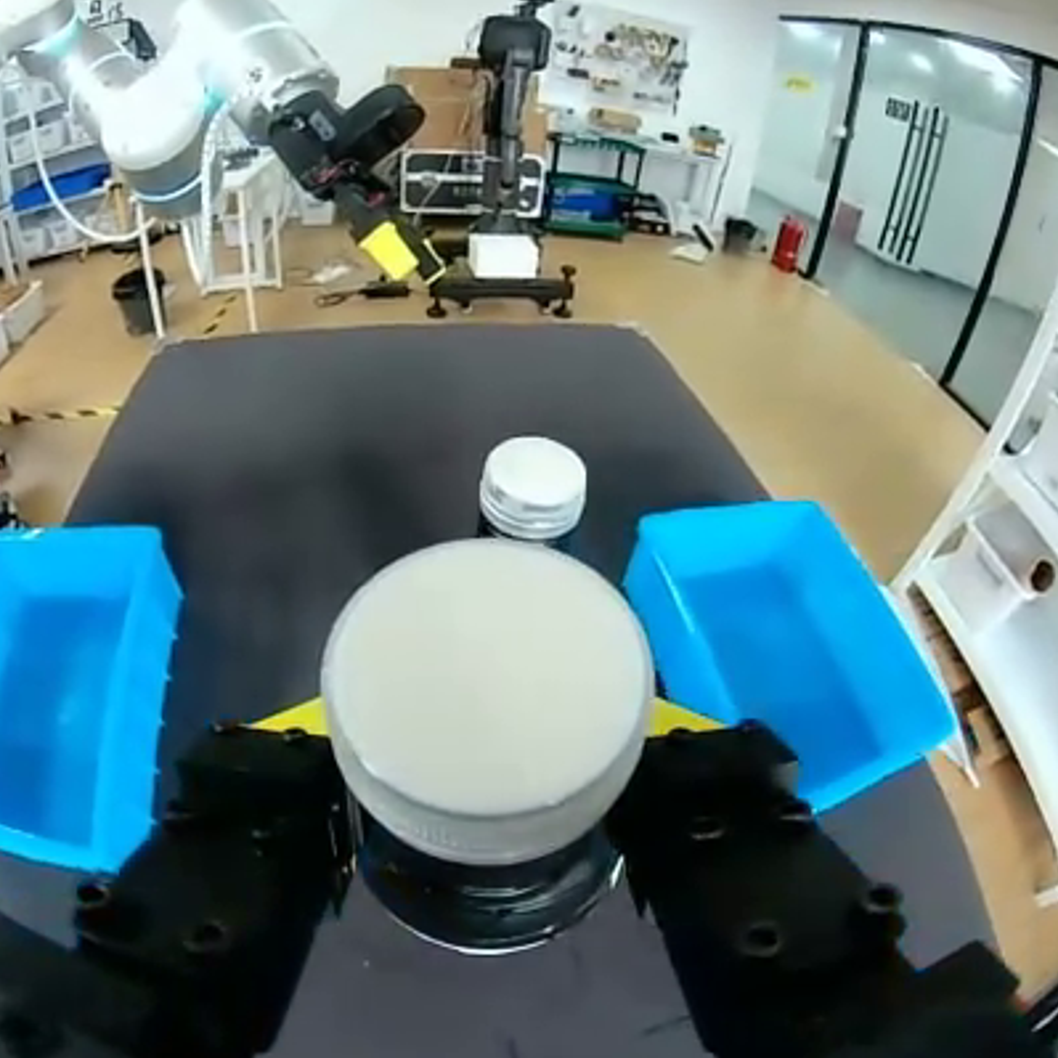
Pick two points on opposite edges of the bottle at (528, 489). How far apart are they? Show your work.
True size ≈ 3.9 cm
Edge pixels: (481, 480), (585, 500)
Size in the image = √((585 − 481)² + (500 − 480)²) = 106 px
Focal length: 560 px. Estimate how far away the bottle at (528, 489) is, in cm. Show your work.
Depth = focal length × true size ÷ size in the image = 560 × 3.9 ÷ 106 = 20.6 cm
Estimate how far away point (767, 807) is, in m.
0.070
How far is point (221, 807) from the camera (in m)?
0.066
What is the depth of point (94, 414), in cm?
169.1
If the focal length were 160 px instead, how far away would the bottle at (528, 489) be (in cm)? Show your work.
Depth = focal length × true size ÷ size in the image = 160 × 3.9 ÷ 106 = 5.9 cm
